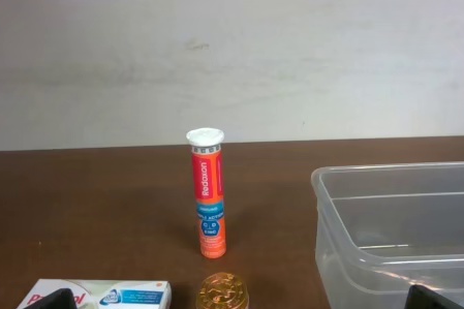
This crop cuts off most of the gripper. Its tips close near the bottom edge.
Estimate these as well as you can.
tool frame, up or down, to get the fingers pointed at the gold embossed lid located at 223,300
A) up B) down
B) down
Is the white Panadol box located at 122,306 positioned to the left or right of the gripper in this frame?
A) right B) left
B) left
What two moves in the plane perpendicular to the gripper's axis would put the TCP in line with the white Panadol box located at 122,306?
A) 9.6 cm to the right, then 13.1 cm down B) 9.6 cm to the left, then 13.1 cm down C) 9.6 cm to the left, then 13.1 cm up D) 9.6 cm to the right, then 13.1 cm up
B) 9.6 cm to the left, then 13.1 cm down
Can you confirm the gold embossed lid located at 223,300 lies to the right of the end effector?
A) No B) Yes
A) No
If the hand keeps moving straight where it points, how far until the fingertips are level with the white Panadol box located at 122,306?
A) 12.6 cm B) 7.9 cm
A) 12.6 cm
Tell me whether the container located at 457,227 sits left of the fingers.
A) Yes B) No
B) No
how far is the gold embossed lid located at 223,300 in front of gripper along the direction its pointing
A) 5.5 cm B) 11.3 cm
B) 11.3 cm
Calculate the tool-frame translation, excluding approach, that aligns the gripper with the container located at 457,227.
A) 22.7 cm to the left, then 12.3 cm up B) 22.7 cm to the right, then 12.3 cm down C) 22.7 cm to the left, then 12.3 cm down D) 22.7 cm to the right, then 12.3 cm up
B) 22.7 cm to the right, then 12.3 cm down
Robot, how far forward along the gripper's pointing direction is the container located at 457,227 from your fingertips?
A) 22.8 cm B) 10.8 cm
A) 22.8 cm
